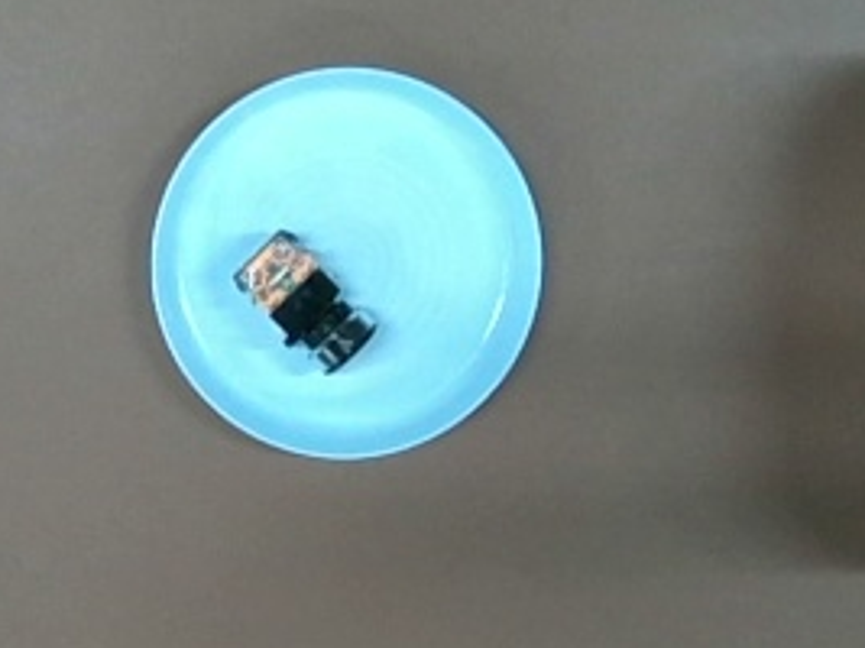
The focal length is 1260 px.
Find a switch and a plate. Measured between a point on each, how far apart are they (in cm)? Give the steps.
Switch: pixel (299, 299), depth ≈ 58.6 cm
Plate: pixel (455, 205), depth ≈ 60.7 cm
Difference across the image ≈ 8.9 cm
Depth difference = 60.7 − 58.6 = 2.1 cm
Total distance = √(difference across the image² + depth difference²) = √(8.9² + 2.1²) = 9.1 cm
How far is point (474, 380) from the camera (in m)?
0.61
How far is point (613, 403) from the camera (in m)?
0.63
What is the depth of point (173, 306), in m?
0.60
